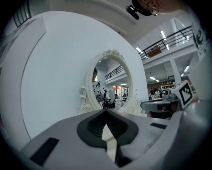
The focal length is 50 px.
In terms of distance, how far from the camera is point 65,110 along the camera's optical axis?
298 millimetres

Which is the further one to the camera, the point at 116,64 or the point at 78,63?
the point at 116,64

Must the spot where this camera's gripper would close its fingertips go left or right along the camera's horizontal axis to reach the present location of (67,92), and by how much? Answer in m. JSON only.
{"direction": "left", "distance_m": 0.296}

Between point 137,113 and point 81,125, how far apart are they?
74.5cm

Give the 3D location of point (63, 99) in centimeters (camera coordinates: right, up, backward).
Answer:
(-31.9, -10.9, -29.9)

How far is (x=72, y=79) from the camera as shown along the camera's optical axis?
344mm

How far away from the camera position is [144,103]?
14.7cm

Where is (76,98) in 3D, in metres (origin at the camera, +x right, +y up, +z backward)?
(-0.222, -0.103, -0.343)

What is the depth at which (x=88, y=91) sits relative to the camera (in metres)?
0.338

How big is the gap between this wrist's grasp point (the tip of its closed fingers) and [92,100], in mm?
257

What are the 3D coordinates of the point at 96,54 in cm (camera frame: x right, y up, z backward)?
(-9.3, 30.8, -44.8)

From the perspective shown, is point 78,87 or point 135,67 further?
point 135,67

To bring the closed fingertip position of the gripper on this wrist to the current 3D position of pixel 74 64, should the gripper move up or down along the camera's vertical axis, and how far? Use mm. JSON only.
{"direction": "up", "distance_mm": 221}

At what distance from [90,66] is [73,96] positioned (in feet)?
0.880

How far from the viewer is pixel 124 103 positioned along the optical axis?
0.524 metres

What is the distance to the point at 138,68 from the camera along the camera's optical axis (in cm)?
77.5

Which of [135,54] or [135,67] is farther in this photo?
[135,54]

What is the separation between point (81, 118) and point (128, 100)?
562mm

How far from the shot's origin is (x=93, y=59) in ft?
1.280

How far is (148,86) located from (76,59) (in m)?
6.873

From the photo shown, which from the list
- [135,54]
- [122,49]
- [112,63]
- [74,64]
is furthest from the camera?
[135,54]

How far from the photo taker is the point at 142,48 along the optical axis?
3275 mm

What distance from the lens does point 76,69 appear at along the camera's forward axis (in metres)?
0.363

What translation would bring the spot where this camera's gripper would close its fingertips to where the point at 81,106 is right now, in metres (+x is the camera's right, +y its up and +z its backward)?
(-0.176, -0.094, -0.209)

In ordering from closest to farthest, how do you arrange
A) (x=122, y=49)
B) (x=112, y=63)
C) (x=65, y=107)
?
(x=65, y=107) < (x=112, y=63) < (x=122, y=49)

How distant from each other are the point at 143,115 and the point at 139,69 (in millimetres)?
762

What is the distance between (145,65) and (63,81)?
11.607ft
